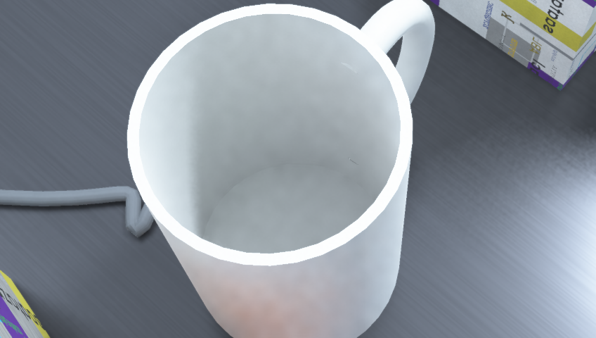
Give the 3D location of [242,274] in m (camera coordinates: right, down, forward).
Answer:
(-0.014, 0.027, 0.252)

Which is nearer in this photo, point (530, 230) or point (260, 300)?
point (260, 300)

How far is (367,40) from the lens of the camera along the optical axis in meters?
0.263

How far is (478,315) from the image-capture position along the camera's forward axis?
34.3 centimetres

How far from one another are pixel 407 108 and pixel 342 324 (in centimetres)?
8.8

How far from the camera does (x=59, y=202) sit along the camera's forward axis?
1.194ft

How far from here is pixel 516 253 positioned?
0.351 metres

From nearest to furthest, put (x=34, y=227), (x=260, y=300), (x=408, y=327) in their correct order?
(x=260, y=300) → (x=408, y=327) → (x=34, y=227)

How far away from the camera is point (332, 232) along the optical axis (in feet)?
1.160

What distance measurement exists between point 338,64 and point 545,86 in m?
0.121

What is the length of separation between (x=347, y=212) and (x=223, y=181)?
45 millimetres

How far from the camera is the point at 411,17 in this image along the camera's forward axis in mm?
286

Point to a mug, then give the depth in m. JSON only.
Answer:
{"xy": [284, 163], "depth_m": 0.363}

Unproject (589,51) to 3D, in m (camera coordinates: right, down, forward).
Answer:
(0.106, -0.043, 0.366)

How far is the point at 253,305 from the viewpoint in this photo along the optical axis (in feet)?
0.921

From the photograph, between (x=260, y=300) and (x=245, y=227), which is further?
(x=245, y=227)

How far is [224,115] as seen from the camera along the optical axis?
313 mm

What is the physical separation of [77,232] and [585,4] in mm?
193
